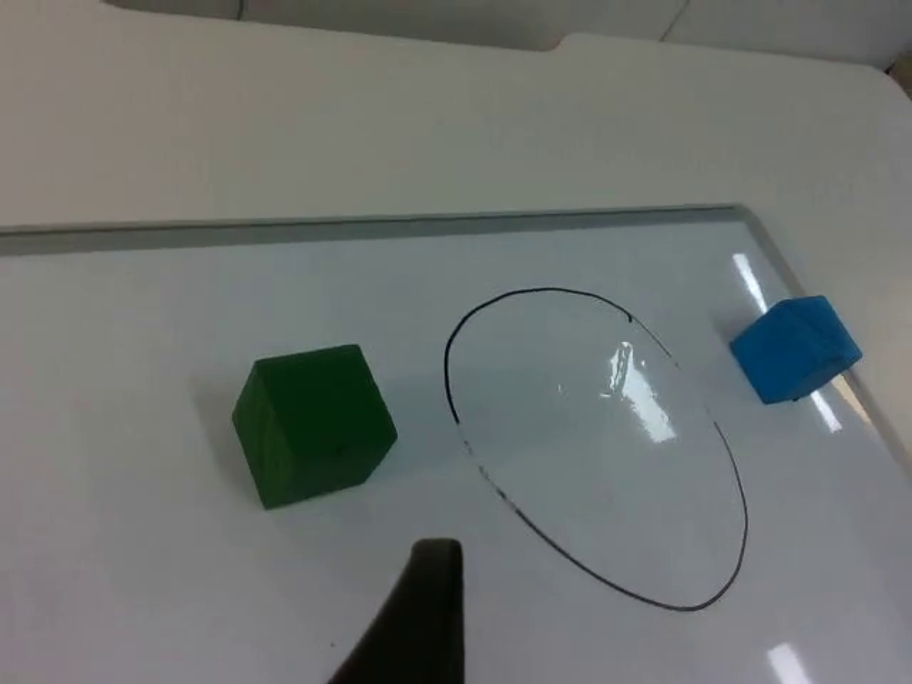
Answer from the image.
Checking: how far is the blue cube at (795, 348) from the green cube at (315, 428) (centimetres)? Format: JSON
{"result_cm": 33.9}
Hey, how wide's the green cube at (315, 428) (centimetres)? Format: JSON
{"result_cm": 6.7}
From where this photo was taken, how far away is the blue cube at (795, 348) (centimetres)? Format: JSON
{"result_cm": 56.1}
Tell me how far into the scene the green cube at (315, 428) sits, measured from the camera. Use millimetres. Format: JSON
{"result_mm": 363}
